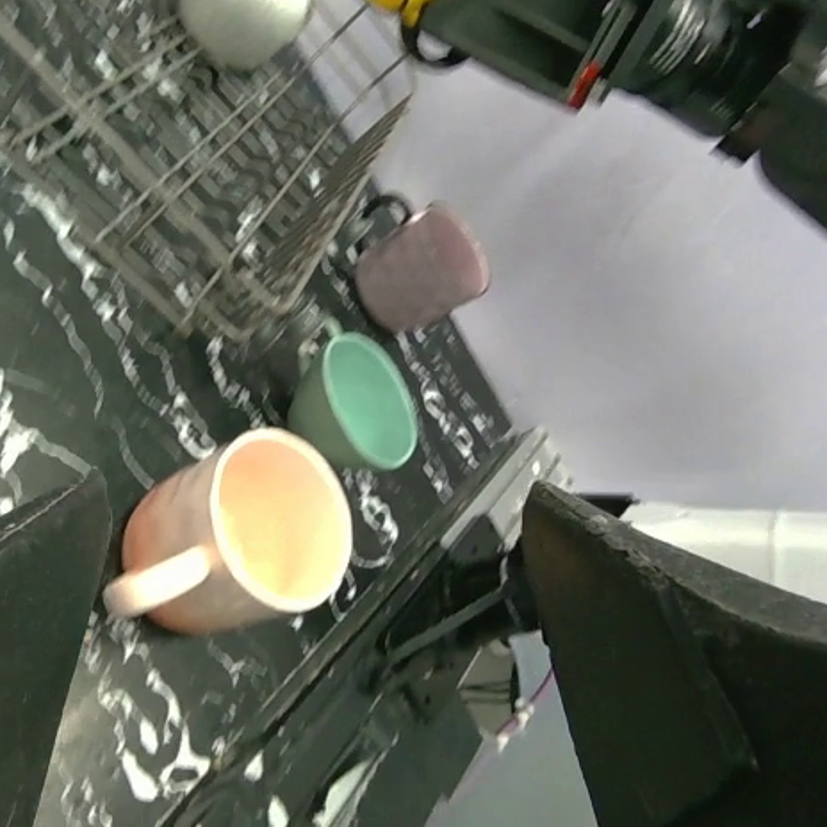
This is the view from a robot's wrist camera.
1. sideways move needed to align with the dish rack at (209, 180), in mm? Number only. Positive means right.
-86
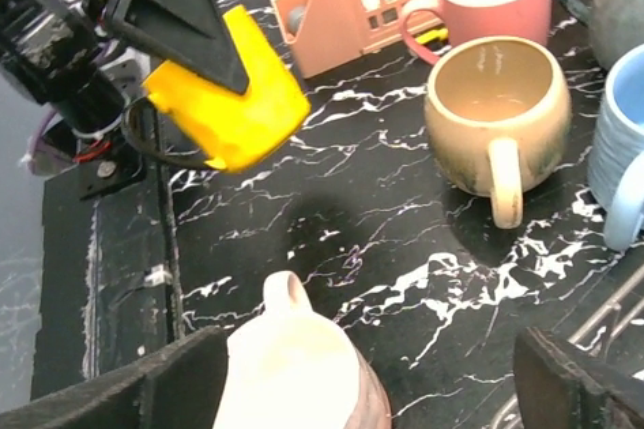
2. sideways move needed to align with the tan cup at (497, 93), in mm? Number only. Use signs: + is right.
85
